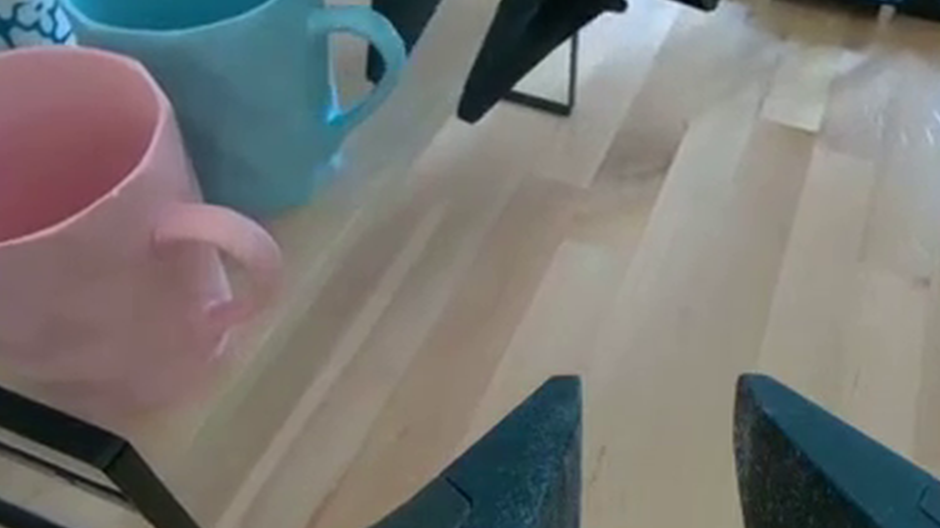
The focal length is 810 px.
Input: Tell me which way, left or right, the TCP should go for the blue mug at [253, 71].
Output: Left
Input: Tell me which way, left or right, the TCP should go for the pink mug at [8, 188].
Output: Left
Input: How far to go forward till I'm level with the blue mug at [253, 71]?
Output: 0.185 meters
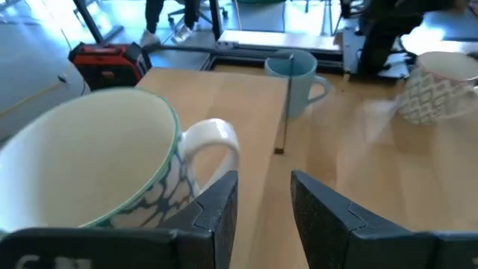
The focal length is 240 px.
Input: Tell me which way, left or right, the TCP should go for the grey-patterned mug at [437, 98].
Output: Right
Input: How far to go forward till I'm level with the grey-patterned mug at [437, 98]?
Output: 0.279 meters
